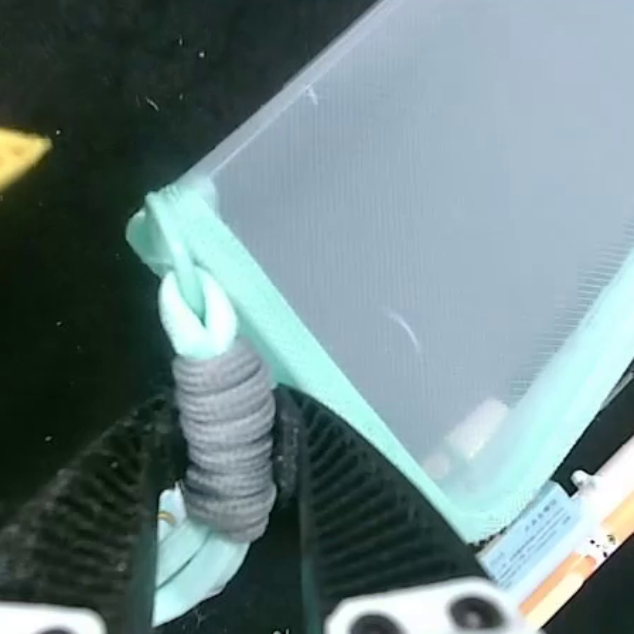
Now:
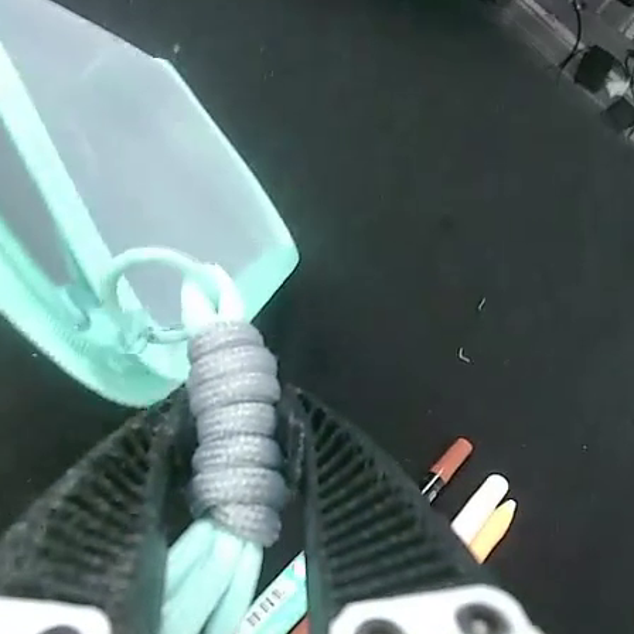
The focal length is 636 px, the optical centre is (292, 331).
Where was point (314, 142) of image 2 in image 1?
out of view
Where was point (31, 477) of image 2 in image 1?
[55, 302]
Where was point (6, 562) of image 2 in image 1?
on the gripper
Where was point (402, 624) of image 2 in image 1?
on the gripper
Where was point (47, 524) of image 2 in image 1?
on the gripper
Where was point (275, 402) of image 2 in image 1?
moved
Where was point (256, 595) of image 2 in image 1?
hidden
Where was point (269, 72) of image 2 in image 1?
out of view
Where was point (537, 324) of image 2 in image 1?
out of view
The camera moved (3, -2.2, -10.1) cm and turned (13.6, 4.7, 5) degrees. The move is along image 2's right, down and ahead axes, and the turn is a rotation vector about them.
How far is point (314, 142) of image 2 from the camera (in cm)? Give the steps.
In image 1: out of view, so can't triangulate
Depth ≈ 34.8 cm
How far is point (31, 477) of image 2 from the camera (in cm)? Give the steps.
In image 1: (55, 302)
Lens distortion: small
With the camera's turn undone = (55, 302) rotated by (-13.6, -4.7, -5) degrees = (-8, 481)
Disparity in x = -8 - 31 = -39 px
Pixels from centre = -8 - 292 = -300 px
Depth = (focal length × move right - pixels from centre × move ahead) / disparity = (636 × 3 - (-300) × (-10.1)) / (-39) = (1908 - 3030) / (-39) = -1122 / (-39) = 28.8 cm
